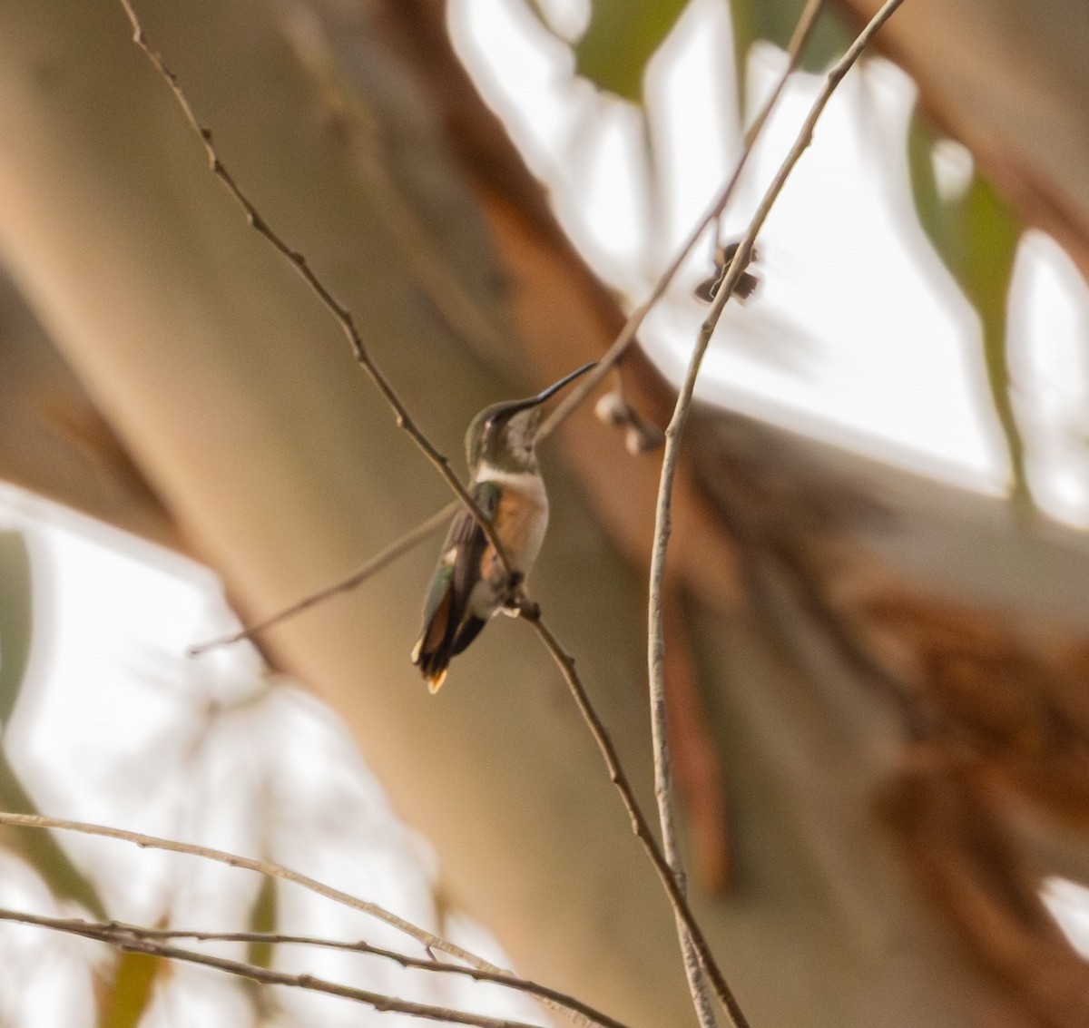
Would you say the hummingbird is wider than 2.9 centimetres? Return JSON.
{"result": false}
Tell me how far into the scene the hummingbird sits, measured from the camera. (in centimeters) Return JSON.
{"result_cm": 39.6}
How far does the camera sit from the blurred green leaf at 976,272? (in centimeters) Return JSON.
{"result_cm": 56.0}
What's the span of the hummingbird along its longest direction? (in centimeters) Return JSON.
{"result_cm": 7.6}
